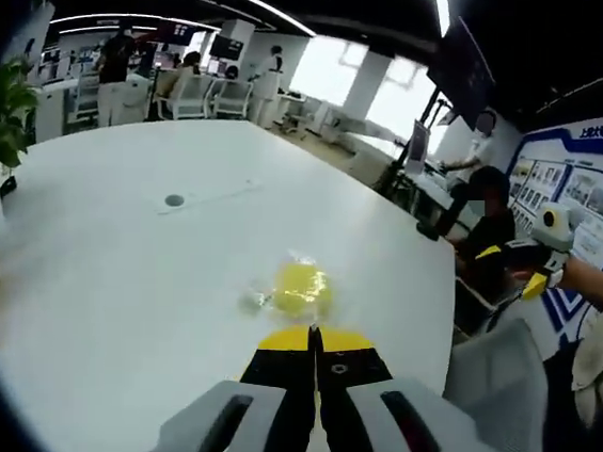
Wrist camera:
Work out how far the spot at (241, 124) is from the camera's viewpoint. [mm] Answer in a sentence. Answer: Measured from the camera, the spot at (241, 124) is 1058 mm away.
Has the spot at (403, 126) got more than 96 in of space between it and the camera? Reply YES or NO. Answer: YES
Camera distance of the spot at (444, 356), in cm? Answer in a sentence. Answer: Seen from the camera, the spot at (444, 356) lies at a depth of 30.6 cm.
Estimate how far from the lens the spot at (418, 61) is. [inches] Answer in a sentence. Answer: The spot at (418, 61) lies at roughly 133.8 in from the camera.
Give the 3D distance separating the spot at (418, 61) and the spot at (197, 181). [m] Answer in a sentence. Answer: The distance of the spot at (418, 61) from the spot at (197, 181) is about 5.258 m.
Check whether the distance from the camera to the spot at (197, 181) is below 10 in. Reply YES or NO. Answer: NO
